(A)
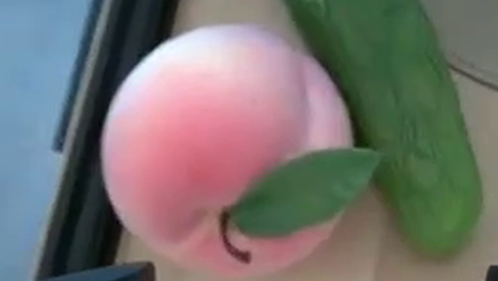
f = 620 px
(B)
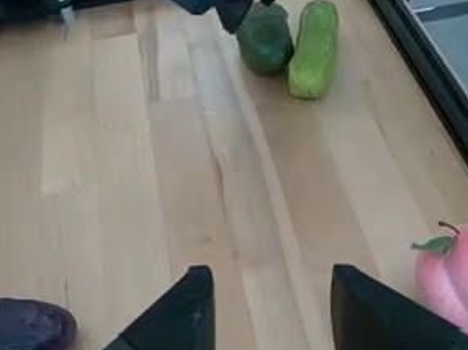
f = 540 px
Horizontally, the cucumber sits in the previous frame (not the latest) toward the right.
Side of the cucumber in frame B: right.
